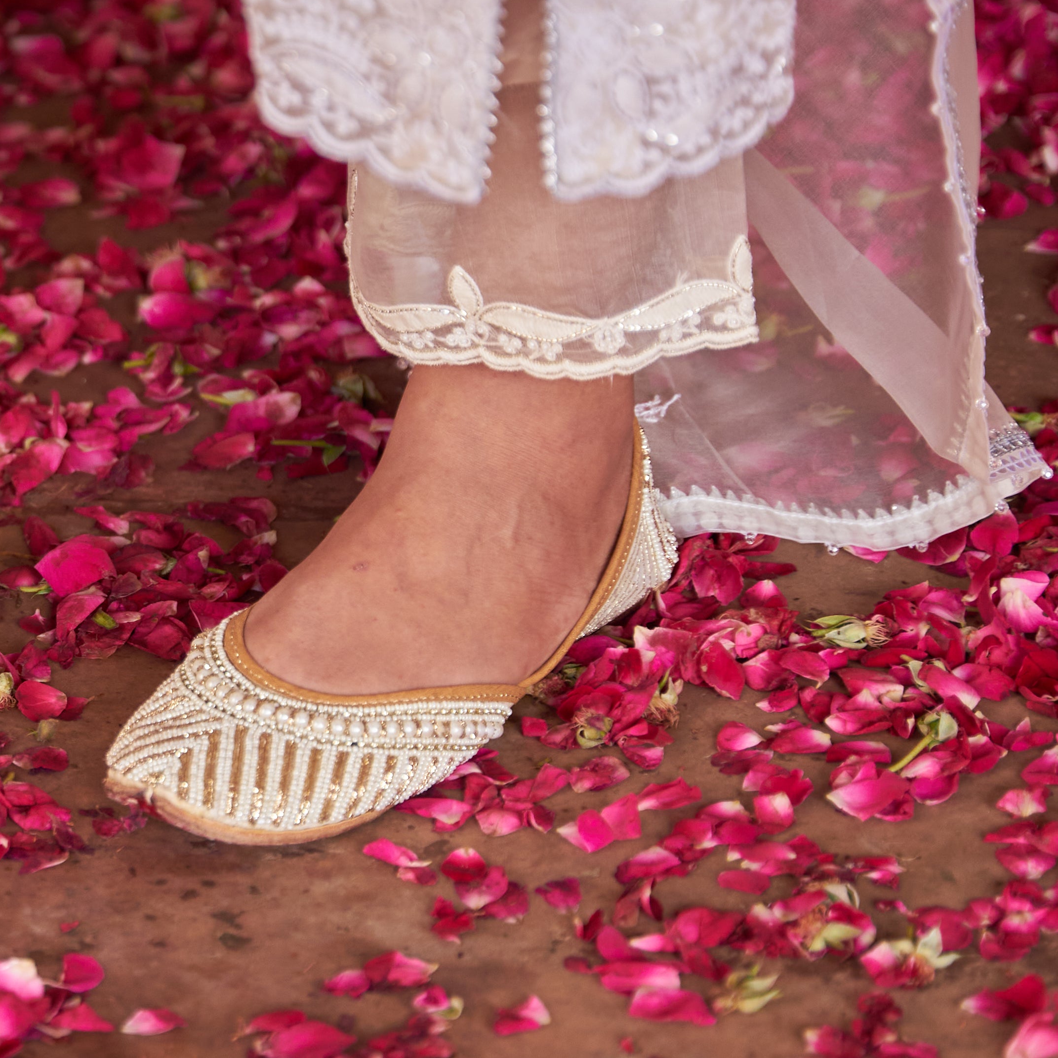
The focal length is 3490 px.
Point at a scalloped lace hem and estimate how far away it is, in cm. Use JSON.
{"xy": [568, 330], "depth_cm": 96.2}
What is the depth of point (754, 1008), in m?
0.955
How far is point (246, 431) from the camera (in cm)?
123.2
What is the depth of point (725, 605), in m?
1.112
